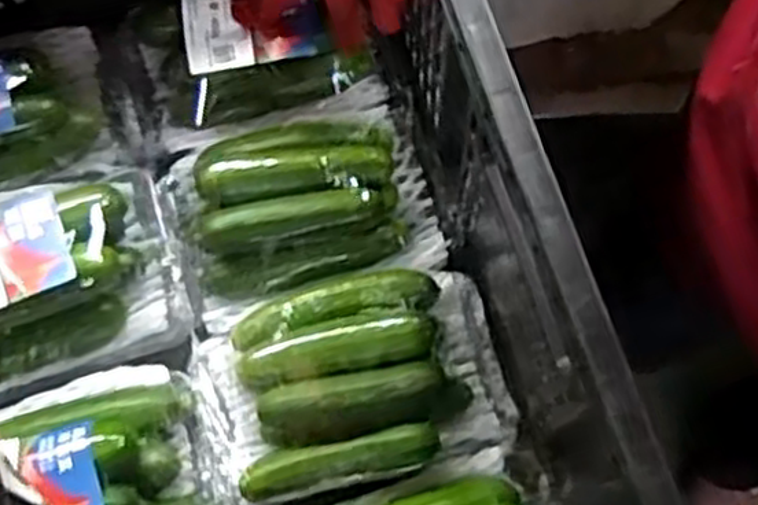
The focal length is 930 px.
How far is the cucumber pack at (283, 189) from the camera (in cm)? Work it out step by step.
Endpoints: (178, 256), (427, 180)
Real span: about 15.7 cm
Apparent span = sqrt((427 - 178)^2 + (256 - 180)^2) = 260 px
Depth = focal length * real span / apparent span = 930 * 15.7 / 260 = 56.2 cm
